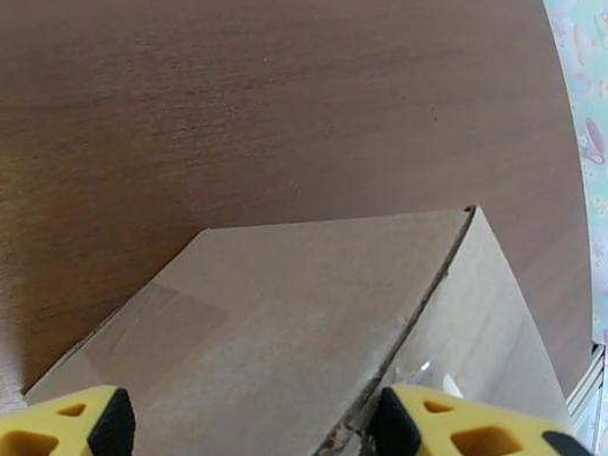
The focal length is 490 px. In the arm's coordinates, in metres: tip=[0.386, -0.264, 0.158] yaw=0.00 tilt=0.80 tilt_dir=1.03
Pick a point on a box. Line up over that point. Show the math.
Box: at (254, 356)
Going straight down, the gripper lands at: (163, 342)
Error right in the picture: about 0.012 m
Error up in the picture: about 0.003 m
Picture right, in the arm's axes = (cos(yaw), sin(yaw)) = (cos(0.00), sin(0.00)) = (1.000, 0.000)
Picture up, in the arm's axes = (-sin(yaw), cos(yaw)) = (0.000, 1.000)
Move = error right * picture right + error up * picture up = 0.012 * (1.000, 0.000) + 0.003 * (0.000, 1.000) = (0.012, 0.003) m
Goal = tip + move = (0.386, -0.264) + (0.012, 0.003) = (0.398, -0.261) m
Distance to move = sqrt(0.012^2 + 0.003^2) = 0.012 m
Lined up already (within 0.02 m)? 0.012 < 0.02, so yes
